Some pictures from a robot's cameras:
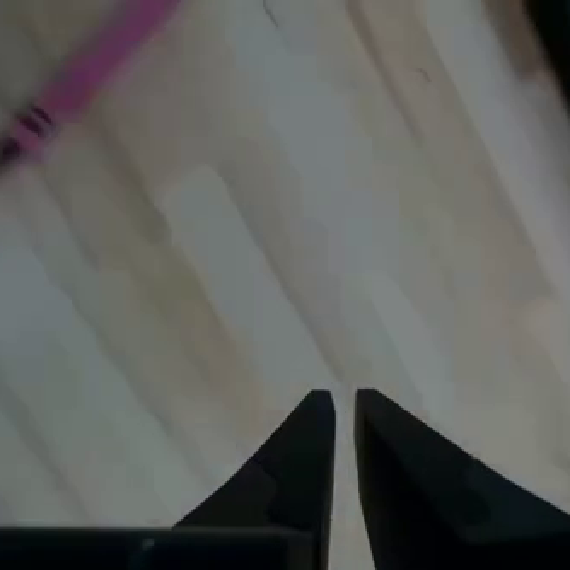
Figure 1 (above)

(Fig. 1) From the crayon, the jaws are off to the right as seen in the photo.
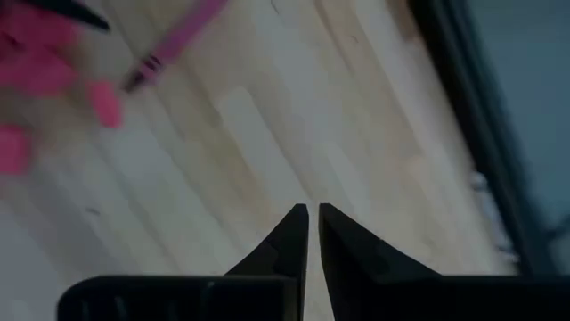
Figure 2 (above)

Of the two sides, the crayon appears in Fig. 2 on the left.
